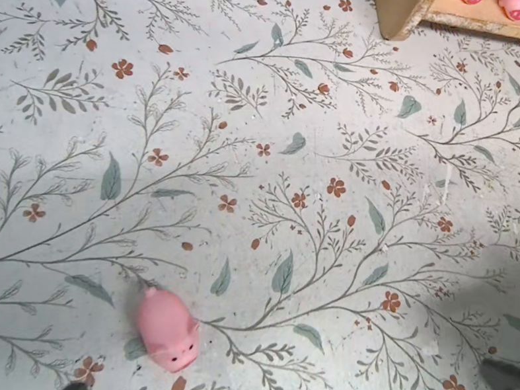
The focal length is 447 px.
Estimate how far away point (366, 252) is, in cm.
36.2
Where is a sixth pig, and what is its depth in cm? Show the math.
Position in the image: (168, 330)
Edges: (142, 295), (191, 364)
Span in the image = √((191 − 142)² + (364 − 295)²) = 85 px
Actual span ≈ 4.9 cm
Distance from the camera = focal length × actual span / span in the image = 447 × 4.9 / 85 = 25.8 cm
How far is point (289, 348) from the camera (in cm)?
31.3
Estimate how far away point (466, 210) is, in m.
0.41
